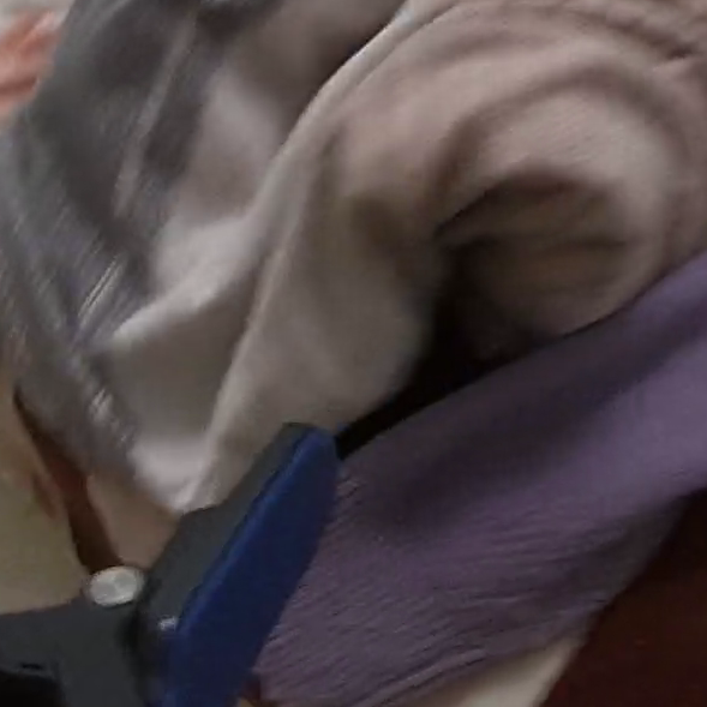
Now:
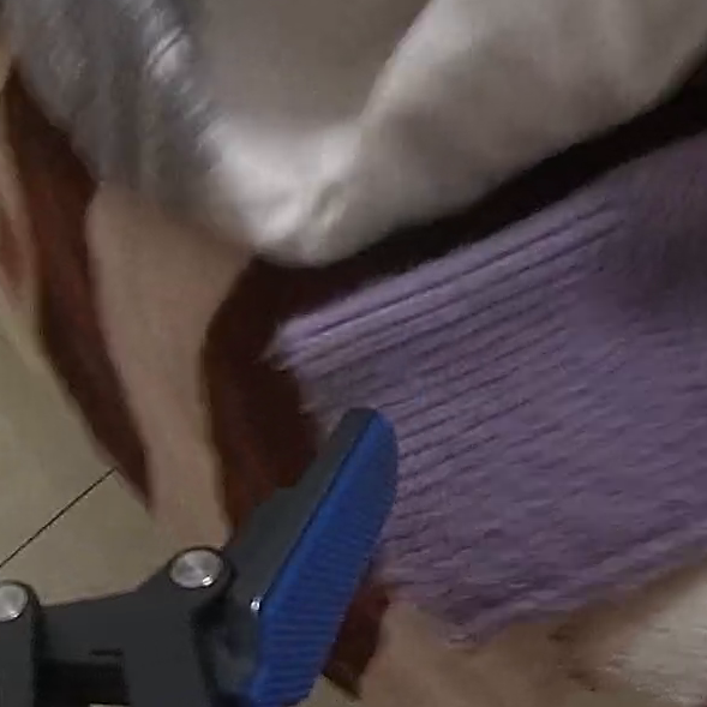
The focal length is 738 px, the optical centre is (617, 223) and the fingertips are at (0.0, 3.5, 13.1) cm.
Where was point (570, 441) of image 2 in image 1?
[359, 614]
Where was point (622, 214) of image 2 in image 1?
[365, 476]
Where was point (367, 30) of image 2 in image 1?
[207, 375]
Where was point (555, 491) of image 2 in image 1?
[354, 643]
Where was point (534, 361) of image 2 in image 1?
[329, 569]
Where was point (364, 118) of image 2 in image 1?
[210, 436]
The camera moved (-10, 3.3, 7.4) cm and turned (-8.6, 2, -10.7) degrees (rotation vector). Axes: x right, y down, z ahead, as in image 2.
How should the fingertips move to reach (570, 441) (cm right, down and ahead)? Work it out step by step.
In image 1: (359, 614)
Lens distortion: too large to triangulate
Estimated depth ≈ 14.0 cm
Right of the camera ≈ -0.9 cm
Down from the camera ≈ 4.3 cm
Offset = (right, down, depth) - fingertips = (-0.9, 4.3, 14.0) - (0.0, 3.5, 13.1) = (-0.9, 0.8, 0.9) cm
Would closing now pinch that exact spot? maybe
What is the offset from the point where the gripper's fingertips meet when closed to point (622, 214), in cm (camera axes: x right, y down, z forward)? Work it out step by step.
In image 1: (365, 476)
Lens distortion: too large to triangulate
Estimated depth ≈ 14.8 cm
Right of the camera = (x - centre x) · depth / focal length = (622 - 617) · 14.8 / 738 = 0.1 cm
Down from the camera = (y - centre y) · depth / focal length = (214 - 223) · 14.8 / 738 = -0.2 cm
Offset = (right, down, depth) - fingertips = (0.1, -0.2, 14.8) - (0.0, 3.5, 13.1) = (0.1, -3.7, 1.7) cm
Would closing now pinch that exact spot? no
